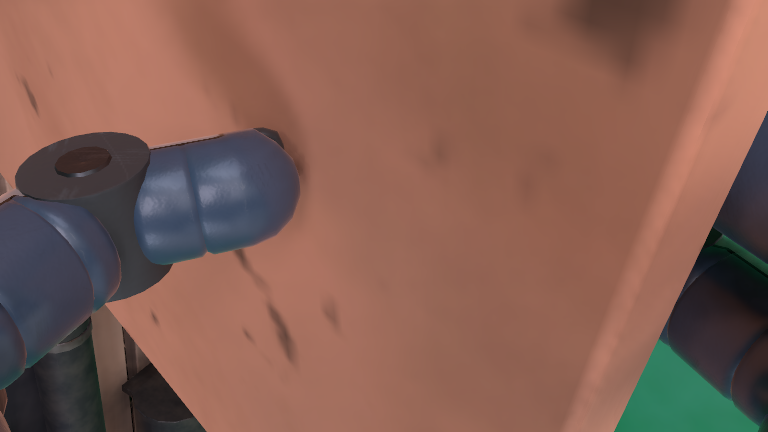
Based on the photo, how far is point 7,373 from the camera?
0.09 metres

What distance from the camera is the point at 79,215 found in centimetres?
9.6

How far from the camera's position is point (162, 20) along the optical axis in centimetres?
13.3

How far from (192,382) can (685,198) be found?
193 mm

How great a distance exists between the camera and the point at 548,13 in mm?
68

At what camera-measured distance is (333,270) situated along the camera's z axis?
124 mm

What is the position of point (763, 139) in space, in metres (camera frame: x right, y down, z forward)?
(0.043, -0.009, 0.082)

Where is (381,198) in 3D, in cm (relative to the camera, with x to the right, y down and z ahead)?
(0.0, -0.2, 10.3)

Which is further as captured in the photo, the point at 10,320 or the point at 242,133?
the point at 242,133

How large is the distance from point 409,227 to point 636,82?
43 millimetres

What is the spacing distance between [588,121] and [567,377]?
34 millimetres

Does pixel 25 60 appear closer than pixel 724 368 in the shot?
No

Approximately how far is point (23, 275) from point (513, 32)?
0.06 metres

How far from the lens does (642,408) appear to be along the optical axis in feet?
2.07

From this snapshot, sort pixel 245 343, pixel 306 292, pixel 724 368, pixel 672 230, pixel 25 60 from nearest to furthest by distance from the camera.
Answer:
1. pixel 672 230
2. pixel 724 368
3. pixel 306 292
4. pixel 245 343
5. pixel 25 60

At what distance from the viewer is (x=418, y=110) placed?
0.09 metres

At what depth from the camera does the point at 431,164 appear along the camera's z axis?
91 millimetres

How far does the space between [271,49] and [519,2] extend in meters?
0.05

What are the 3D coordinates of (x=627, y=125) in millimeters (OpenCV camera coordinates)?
(22, -8, 67)

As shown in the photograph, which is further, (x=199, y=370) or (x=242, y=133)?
(x=199, y=370)

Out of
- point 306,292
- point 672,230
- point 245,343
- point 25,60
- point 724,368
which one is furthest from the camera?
point 25,60

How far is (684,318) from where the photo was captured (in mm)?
99

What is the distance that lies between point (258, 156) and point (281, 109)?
11 millimetres
